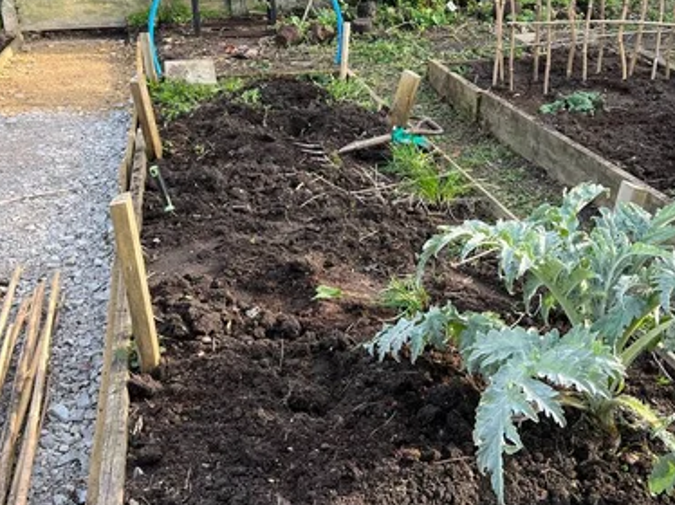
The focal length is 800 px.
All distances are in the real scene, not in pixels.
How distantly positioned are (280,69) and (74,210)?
278cm

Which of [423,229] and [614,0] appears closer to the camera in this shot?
[423,229]

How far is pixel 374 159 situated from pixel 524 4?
5.49 m

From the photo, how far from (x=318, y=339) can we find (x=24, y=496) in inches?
40.0

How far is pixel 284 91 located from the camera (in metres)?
5.63

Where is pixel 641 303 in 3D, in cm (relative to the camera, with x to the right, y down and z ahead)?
(78, 13, 200)

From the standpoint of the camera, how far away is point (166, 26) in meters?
8.61

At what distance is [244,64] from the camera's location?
7.11m

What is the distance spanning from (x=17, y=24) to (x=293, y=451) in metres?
7.43

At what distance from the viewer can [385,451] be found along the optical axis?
88.1 inches

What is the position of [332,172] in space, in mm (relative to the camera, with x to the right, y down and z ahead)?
(-23, -441, 4339)

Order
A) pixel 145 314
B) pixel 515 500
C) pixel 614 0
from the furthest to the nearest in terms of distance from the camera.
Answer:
pixel 614 0 → pixel 145 314 → pixel 515 500

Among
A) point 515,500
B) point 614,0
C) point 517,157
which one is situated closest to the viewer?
point 515,500

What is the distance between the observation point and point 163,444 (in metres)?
2.43

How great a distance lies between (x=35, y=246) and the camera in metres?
4.16

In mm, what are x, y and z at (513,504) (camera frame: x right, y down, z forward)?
(451, 641, 2048)

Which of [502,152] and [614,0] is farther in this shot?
[614,0]

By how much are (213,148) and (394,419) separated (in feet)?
9.10

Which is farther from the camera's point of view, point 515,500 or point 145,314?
point 145,314

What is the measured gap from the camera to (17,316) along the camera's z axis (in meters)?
3.46

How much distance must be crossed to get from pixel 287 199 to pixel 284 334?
1262 millimetres

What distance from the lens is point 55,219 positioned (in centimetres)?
446

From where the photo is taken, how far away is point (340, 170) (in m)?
4.36
